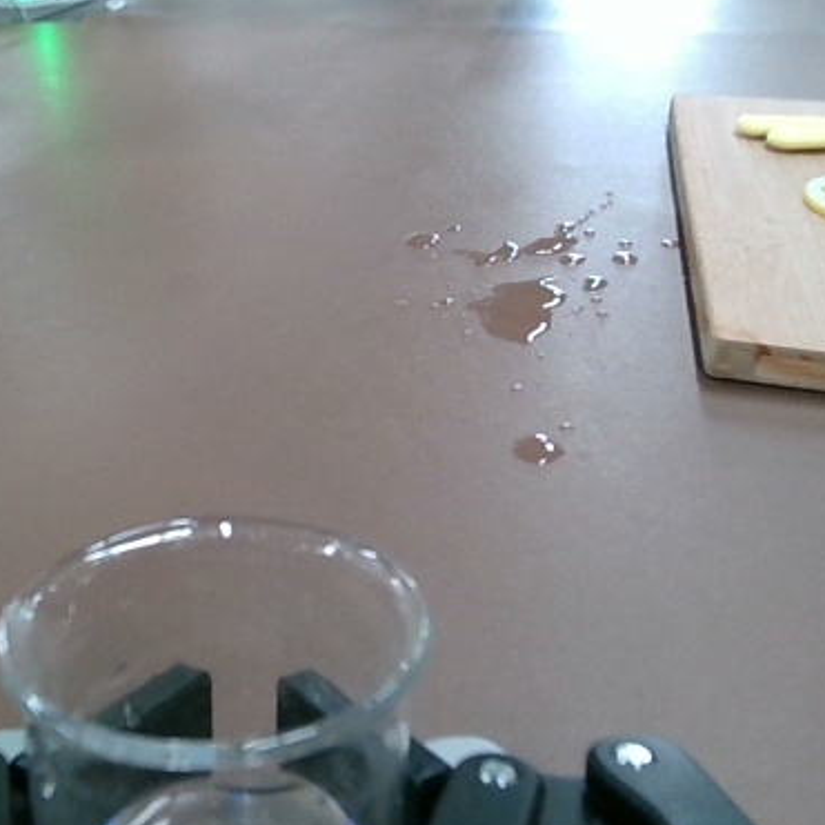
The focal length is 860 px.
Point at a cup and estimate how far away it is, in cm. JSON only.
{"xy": [212, 672], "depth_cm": 14.4}
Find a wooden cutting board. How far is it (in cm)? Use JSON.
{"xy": [810, 301], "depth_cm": 32.7}
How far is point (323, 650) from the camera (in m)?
0.15
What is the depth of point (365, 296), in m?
0.39
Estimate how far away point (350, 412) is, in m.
0.31
